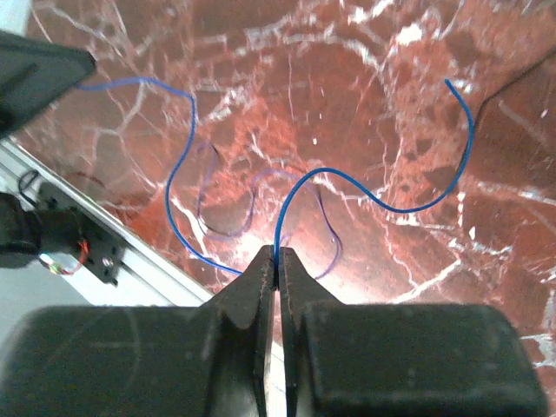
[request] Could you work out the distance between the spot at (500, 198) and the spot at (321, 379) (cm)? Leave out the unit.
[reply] 29.5
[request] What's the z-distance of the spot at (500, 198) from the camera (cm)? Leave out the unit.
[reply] 26.9
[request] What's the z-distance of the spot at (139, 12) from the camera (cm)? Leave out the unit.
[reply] 43.1
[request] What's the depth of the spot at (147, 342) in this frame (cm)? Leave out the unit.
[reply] 3.1
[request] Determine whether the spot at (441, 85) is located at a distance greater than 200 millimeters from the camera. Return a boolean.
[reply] True
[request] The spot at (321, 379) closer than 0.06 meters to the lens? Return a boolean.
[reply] True
